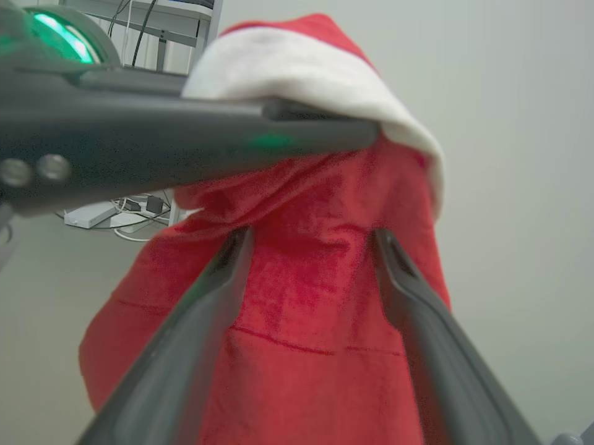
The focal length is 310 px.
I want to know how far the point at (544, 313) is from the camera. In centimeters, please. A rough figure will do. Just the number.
48
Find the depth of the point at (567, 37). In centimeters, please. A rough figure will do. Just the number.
39
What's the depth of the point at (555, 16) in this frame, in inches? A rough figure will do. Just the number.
15
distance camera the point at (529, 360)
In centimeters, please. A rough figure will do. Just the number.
50
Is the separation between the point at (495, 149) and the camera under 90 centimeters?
Yes.
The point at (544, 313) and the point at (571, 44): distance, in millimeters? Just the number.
422
